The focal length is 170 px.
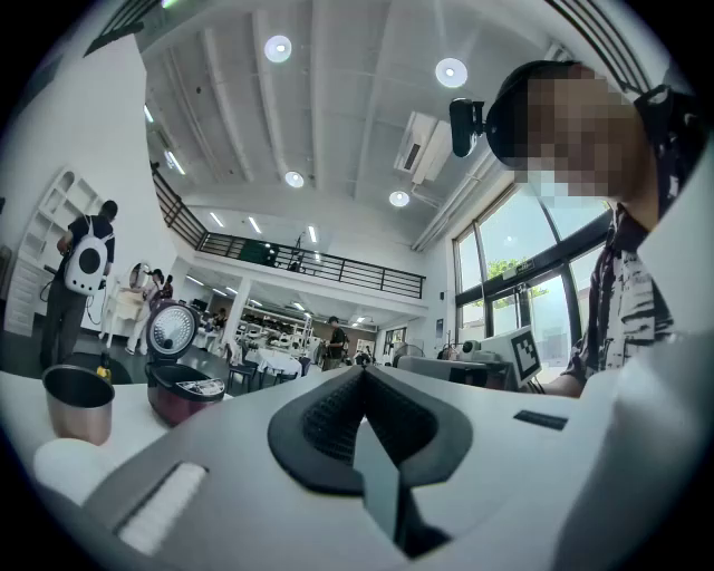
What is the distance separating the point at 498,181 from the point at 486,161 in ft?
1.689

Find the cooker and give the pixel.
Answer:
(179, 386)

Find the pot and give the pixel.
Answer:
[77, 402]

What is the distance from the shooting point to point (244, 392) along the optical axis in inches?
90.54

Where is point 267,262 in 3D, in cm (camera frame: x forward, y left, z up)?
(506.1, 300.7, 67.0)

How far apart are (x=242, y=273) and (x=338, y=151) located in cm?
463.1

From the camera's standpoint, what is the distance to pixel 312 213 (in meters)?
5.643

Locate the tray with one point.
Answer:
(60, 468)

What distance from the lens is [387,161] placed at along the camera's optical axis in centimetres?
419.5

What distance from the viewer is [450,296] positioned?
13.372ft

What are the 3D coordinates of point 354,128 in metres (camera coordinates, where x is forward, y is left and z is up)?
(3.531, 0.140, 4.106)

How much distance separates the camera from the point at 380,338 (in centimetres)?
773.3

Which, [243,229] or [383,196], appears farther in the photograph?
[243,229]

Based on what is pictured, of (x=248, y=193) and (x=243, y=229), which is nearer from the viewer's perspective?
(x=248, y=193)

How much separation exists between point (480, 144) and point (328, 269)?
536.4 centimetres

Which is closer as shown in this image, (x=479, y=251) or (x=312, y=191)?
(x=479, y=251)

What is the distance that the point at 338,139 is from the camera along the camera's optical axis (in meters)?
3.899

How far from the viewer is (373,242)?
5696 mm

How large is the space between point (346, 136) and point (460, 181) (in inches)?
132.73

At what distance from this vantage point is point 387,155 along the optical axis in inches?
158.91
